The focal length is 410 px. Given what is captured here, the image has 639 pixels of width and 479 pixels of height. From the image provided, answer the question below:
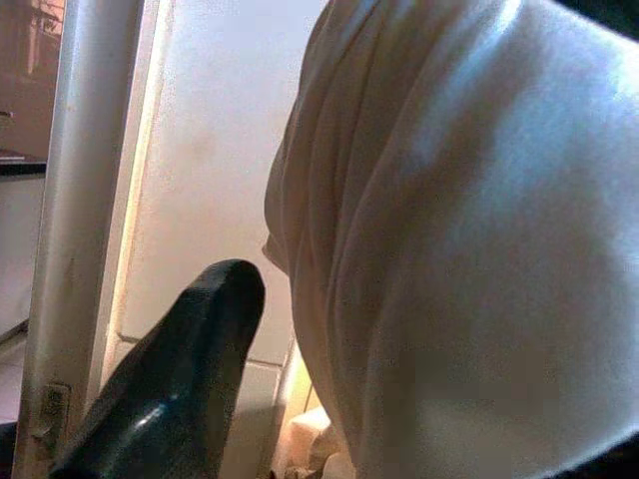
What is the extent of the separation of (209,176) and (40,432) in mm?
224

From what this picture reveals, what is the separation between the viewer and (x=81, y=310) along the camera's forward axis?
0.278m

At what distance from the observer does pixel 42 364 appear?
11.05 inches

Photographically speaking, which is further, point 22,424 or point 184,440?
point 22,424

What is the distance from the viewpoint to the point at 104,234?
0.878 feet

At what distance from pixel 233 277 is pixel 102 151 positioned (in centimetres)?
21.2

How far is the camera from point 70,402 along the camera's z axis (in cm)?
29.4

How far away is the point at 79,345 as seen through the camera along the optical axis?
28.5 centimetres

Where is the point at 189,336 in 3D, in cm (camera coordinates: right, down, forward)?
(-2.2, 1.6, 6.6)

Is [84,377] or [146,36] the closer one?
[146,36]

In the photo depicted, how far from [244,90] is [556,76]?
238 millimetres

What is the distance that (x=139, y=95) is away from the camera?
0.821 ft

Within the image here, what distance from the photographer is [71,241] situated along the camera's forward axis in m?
0.263

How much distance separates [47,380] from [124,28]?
0.241 m

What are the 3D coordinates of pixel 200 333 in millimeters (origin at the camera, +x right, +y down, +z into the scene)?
(-21, 16, 68)

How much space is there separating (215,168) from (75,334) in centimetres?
15.1

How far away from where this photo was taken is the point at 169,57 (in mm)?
254

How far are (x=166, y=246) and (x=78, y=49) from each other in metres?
0.131

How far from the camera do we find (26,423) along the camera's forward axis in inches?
11.54

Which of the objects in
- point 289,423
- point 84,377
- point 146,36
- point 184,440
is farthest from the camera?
point 289,423

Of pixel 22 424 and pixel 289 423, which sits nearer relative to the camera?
pixel 22 424

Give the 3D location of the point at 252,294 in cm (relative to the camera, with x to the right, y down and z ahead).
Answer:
(-1.7, 1.3, 9.6)

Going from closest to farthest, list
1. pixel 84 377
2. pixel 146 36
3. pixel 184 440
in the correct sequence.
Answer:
1. pixel 184 440
2. pixel 146 36
3. pixel 84 377
